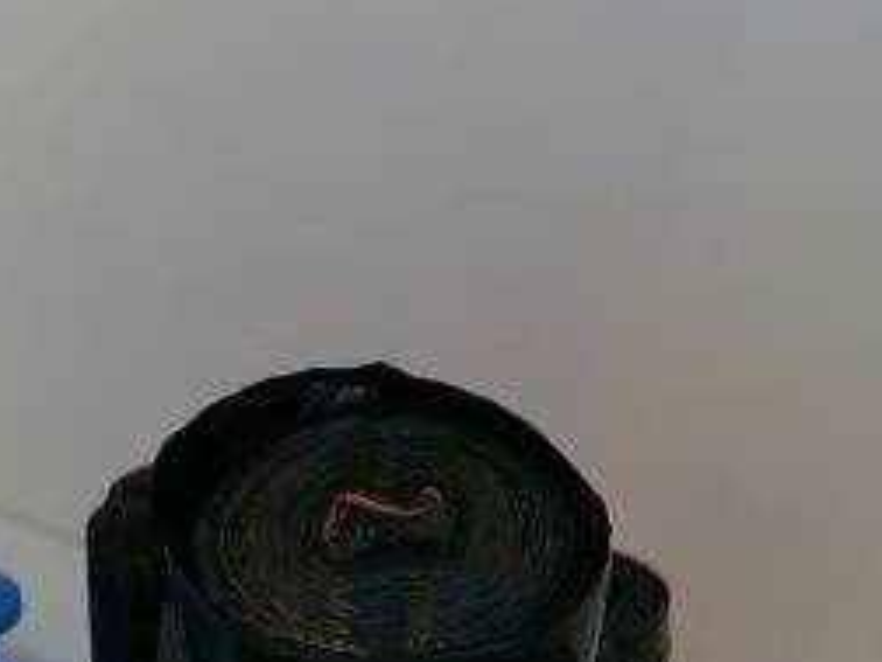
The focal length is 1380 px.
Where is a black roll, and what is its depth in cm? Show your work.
Location: (390, 558)
Edge pixels: (187, 642), (596, 642)
Size in pixels = 596 - 187 = 409 px
True size ~ 3.9 cm
Distance = focal length * true size / size in pixels = 1380 * 3.9 / 409 = 13.2 cm
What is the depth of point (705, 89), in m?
0.394
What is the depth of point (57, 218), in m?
0.549
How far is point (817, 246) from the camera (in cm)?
38.8
